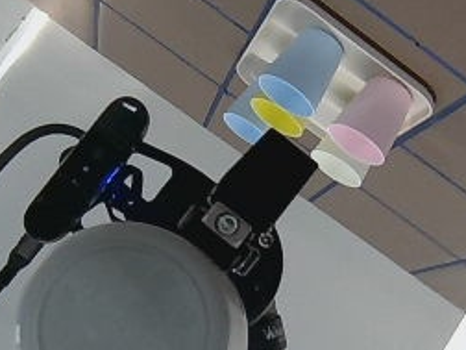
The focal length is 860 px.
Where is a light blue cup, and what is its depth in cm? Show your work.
Pixel: (296, 80)
Edges: (280, 105), (328, 32)
Apparent size = √((328 − 280)² + (105 − 32)²) = 87 px
Physical size ≈ 9.8 cm
Depth = focal length × physical size ÷ apparent size = 860 × 9.8 ÷ 87 = 96.9 cm
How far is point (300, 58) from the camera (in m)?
0.98
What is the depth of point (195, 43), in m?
1.25
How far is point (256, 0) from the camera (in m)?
1.03
